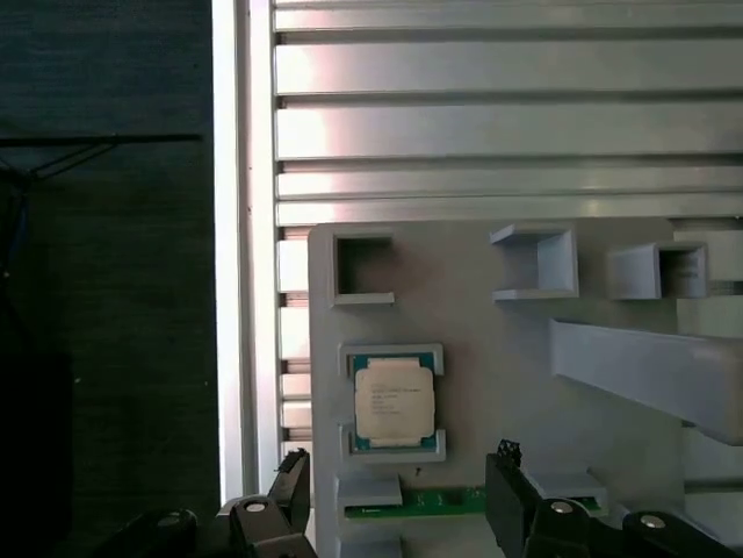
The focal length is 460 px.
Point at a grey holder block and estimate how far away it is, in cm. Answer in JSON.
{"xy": [540, 252], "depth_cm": 26.5}
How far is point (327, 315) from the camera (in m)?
0.27
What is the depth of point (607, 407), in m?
0.27
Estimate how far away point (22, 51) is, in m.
1.13
